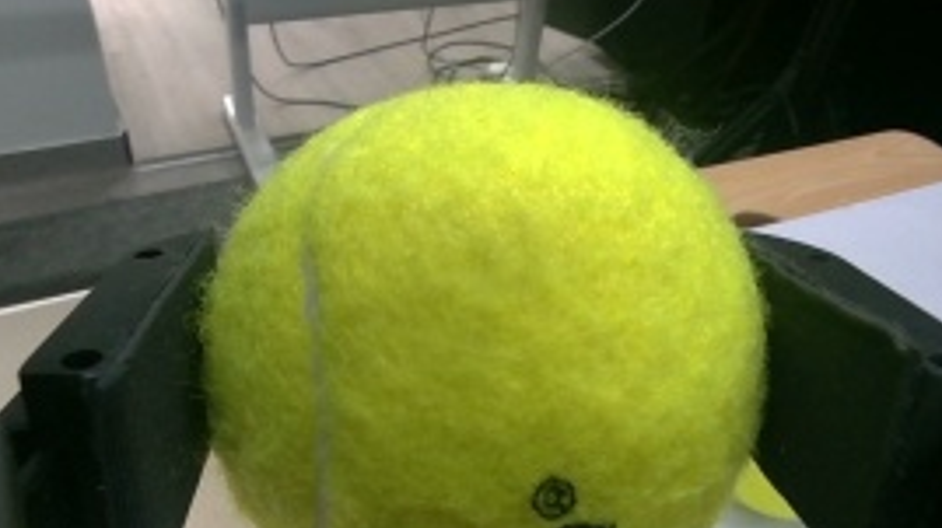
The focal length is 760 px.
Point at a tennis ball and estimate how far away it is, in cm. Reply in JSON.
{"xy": [481, 312], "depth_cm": 7.7}
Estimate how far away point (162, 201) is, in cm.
162.7
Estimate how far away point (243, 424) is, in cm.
9.1
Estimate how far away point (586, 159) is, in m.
0.081
